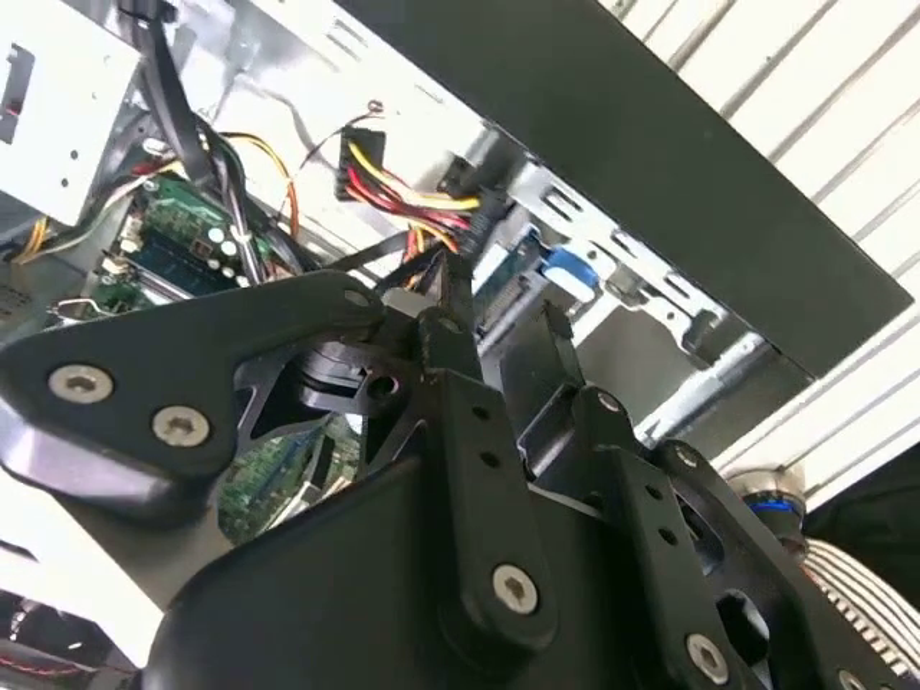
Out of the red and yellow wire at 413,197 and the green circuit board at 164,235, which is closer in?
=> The red and yellow wire
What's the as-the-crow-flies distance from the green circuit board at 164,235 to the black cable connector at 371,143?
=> 204 millimetres
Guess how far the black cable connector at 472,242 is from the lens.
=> 157 millimetres
